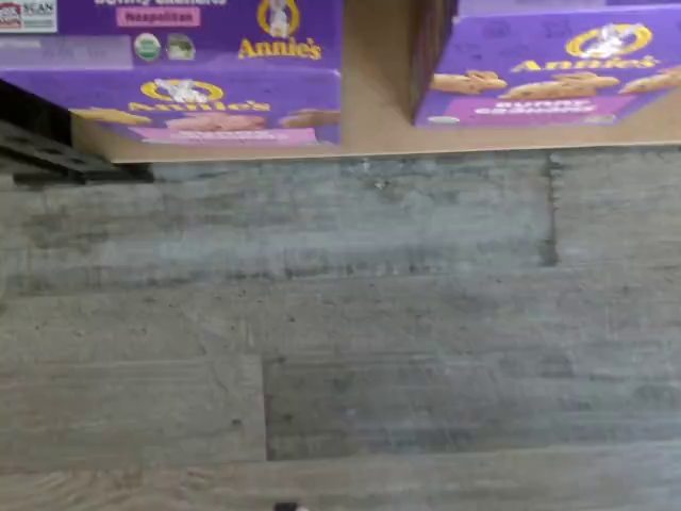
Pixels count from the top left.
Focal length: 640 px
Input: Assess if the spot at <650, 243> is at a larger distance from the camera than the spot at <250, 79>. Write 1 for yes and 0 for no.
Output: 1
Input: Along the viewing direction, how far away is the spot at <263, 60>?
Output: It's about 25 centimetres away.
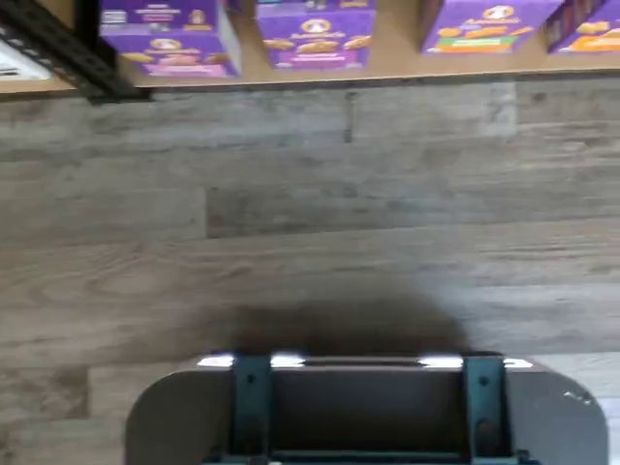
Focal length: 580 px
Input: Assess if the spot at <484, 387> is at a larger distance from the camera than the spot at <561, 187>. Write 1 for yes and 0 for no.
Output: 0
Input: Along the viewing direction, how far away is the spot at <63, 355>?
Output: It's about 95 centimetres away.
